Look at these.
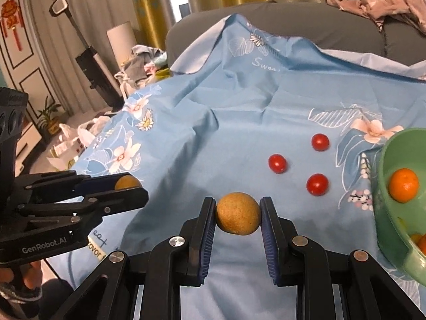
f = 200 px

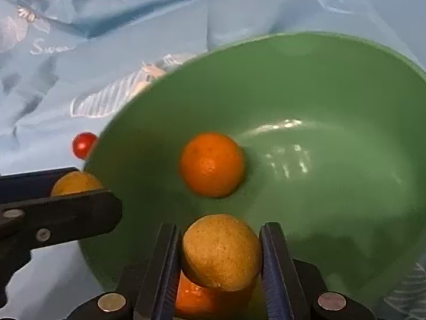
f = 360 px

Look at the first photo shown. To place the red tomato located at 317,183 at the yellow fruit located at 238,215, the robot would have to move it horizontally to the left in the image.
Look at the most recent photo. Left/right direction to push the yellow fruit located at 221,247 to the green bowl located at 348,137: right.
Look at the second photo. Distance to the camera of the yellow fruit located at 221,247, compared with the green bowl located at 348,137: closer.
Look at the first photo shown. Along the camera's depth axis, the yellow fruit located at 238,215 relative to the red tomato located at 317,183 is closer.
